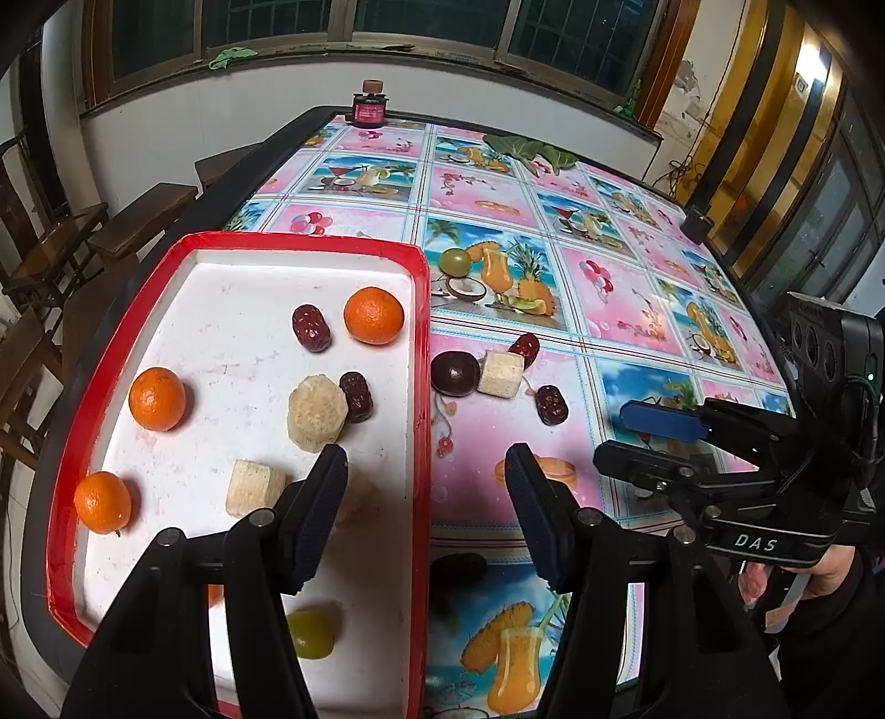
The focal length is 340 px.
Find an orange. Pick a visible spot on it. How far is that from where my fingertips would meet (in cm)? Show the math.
Where the fingertips would meet: at (424, 451), depth ~ 13.1 cm
Orange: at (373, 313), depth ~ 19.6 cm
Ahead = object depth - fingertip depth = 19.6 - 13.1 = 6.5 cm
Right of the fingertips ~ -3.0 cm
Down from the fingertips ~ -6.3 cm
Total distance = sqrt(ahead**2 + right**2 + down**2) = sqrt(6.5**2 + (-3.0)**2 + (-6.3)**2) = 9.5 cm
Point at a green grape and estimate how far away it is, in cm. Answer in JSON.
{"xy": [311, 632], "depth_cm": 10.4}
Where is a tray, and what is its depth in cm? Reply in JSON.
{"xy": [210, 316], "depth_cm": 21.0}
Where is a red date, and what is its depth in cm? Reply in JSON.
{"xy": [311, 331], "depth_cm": 19.3}
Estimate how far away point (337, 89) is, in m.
0.956
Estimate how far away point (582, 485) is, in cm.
18.6
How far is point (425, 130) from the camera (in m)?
0.513
